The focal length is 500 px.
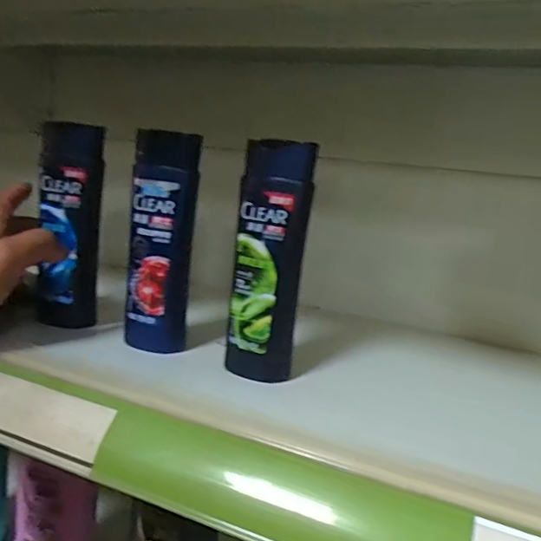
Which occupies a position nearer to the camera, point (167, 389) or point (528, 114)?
point (167, 389)

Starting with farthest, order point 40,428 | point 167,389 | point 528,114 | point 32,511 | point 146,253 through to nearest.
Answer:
1. point 528,114
2. point 32,511
3. point 146,253
4. point 167,389
5. point 40,428

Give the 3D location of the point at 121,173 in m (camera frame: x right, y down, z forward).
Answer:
(-0.138, -0.089, 0.467)

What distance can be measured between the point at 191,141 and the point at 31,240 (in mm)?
137

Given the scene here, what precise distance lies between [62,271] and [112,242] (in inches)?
2.07

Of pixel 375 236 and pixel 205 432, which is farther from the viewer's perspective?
pixel 375 236

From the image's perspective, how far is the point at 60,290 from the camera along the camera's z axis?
1.411 ft

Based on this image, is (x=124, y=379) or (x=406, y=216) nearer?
(x=124, y=379)

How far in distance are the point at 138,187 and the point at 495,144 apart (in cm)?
42.2

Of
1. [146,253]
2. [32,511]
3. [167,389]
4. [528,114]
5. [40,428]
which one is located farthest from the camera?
[528,114]

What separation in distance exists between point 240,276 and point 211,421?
10.4 centimetres

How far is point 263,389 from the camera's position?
1.259ft

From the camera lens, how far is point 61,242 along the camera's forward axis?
434 millimetres

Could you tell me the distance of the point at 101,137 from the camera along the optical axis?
1.422 feet

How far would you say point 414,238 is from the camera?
0.608m

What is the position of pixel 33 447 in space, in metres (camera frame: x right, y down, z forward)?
(-0.141, 0.105, 0.300)

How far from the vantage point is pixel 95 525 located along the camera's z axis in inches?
17.70

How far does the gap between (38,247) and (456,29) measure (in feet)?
1.594

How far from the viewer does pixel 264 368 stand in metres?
0.365

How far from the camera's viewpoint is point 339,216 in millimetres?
605

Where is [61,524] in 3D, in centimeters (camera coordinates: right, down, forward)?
(-18.4, 22.5, 44.6)

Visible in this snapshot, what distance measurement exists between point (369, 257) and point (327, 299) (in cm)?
7.4

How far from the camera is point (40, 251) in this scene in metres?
0.372
